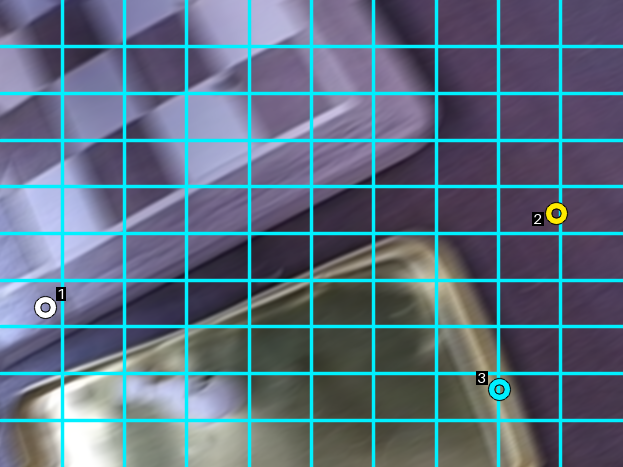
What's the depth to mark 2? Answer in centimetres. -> 23.6 cm or so.
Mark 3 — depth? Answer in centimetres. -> Its depth is about 21.9 cm.
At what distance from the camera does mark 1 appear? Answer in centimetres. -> About 20.2 cm from the camera.
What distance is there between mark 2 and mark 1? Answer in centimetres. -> Approximately 19.3 cm.
